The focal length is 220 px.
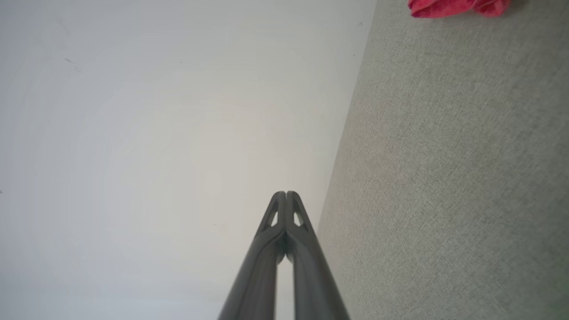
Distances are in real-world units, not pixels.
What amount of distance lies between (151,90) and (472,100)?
65.1cm

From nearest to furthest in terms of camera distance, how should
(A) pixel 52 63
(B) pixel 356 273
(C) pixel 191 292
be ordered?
(B) pixel 356 273 → (A) pixel 52 63 → (C) pixel 191 292

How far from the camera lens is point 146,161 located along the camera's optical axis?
626 mm

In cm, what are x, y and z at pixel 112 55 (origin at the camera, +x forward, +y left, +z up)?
(50.9, 41.2, 24.8)

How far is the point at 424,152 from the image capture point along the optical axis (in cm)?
17.6

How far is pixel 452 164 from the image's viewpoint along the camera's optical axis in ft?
0.491

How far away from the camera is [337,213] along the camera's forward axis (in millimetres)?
375

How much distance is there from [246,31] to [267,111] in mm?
204

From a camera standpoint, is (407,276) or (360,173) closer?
(407,276)

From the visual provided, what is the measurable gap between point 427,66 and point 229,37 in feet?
1.558

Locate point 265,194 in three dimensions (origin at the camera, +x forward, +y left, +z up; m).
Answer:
(0.753, 0.064, -0.125)

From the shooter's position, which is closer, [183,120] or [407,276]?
[407,276]

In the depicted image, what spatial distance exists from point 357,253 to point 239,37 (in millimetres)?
519

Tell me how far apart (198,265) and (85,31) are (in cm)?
79.8

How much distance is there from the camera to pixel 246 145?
0.669 m

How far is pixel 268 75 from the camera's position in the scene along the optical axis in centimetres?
56.9

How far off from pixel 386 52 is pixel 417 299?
24.9 centimetres

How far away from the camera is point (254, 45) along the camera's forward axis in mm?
531

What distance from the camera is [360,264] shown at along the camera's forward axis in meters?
0.273

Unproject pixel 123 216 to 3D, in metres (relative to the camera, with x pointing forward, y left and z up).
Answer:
(0.690, 0.516, -0.187)

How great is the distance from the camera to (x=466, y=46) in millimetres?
140

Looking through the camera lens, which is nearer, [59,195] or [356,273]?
[356,273]

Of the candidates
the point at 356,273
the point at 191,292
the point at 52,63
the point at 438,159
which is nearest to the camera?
the point at 438,159
